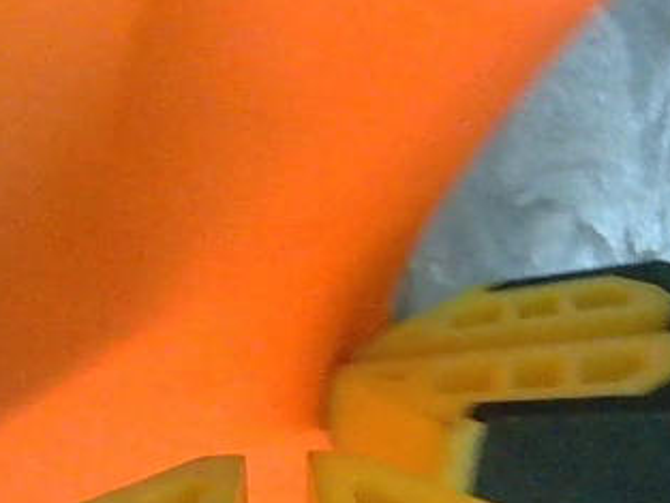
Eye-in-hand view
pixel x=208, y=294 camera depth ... 131mm.
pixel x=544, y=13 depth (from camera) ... 190mm.
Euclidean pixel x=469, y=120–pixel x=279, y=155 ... 60mm.
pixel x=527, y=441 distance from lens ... 133mm.
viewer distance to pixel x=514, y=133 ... 197mm.
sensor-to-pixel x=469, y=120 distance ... 177mm.
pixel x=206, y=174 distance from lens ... 121mm.
